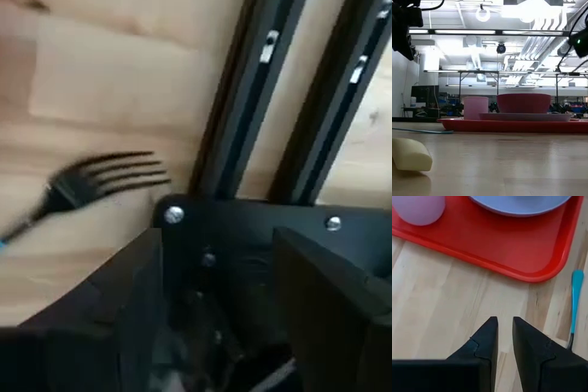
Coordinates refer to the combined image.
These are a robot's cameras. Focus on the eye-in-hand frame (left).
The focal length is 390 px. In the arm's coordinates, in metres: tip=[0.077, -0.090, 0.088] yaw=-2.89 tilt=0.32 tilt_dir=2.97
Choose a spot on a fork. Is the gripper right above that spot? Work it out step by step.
Fork: pixel (101, 183)
Spot straight below the gripper: (139, 118)
Offset right in the picture ≈ -0.022 m
Offset up in the picture ≈ -0.034 m
Picture right, in the arm's axes = (cos(yaw), sin(yaw)) = (cos(-2.89), sin(-2.89)) = (-0.969, -0.249)
Picture up, in the arm's axes = (-sin(yaw), cos(yaw)) = (0.249, -0.969)
Move = offset right · picture right + offset up · picture up = -0.022 · (-0.969, -0.249) + (-0.034) · (0.249, -0.969) = (0.013, 0.038) m
Target = tip + move = (0.077, -0.090) + (0.013, 0.038) = (0.090, -0.052) m
Distance to move = √(0.013² + 0.038²) = 0.040 m
Lined up (within 0.02 m)? 0.040 ≥ 0.02, so no
